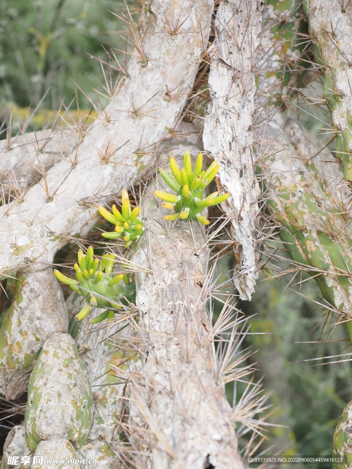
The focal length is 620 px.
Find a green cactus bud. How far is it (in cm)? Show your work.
Location: (100, 285)
Opposite edges: (54, 271), (134, 294)
Size in pixels = √((134 - 54)² + (294 - 271)²) = 83 px
True size ≈ 6.7 cm
Depth = focal length · true size / size in pixels = 620 · 6.7 / 83 = 50.0 cm
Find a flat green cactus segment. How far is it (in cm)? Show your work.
Location: (59, 395)
Opposite edges: (57, 437), (62, 333)
Size in pixels = √((62 - 57)² + (437 - 333)²) = 104 px
True size ≈ 8.6 cm
Depth = focal length · true size / size in pixels = 620 · 8.6 / 104 = 51.3 cm
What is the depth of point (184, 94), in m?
0.576
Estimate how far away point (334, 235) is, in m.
0.558
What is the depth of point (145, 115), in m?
0.564
